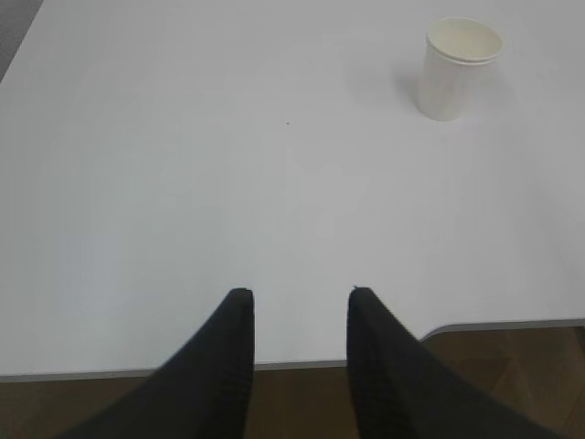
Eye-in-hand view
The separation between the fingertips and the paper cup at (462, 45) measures 17 in.
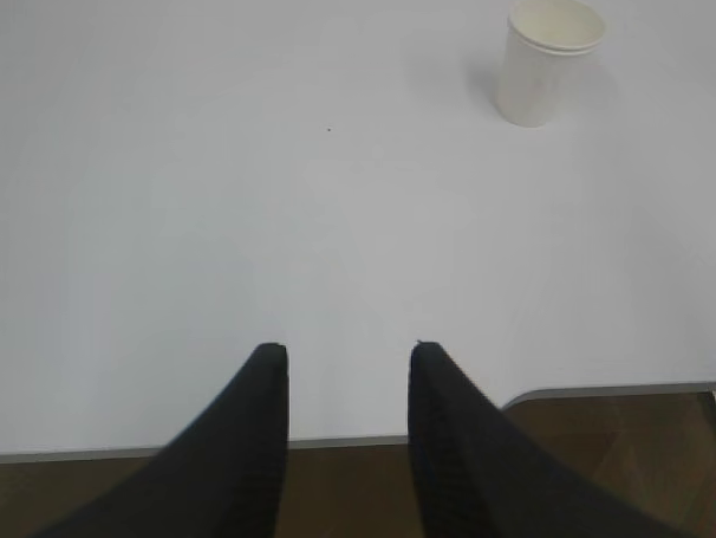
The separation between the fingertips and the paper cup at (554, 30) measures 17 in.
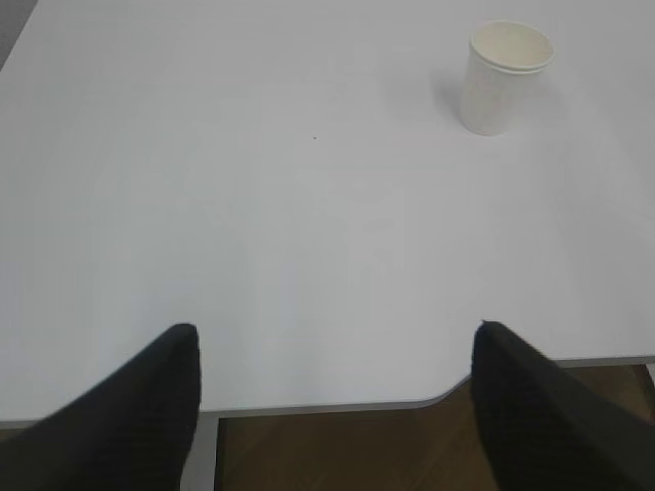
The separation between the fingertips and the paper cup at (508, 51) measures 17 in.
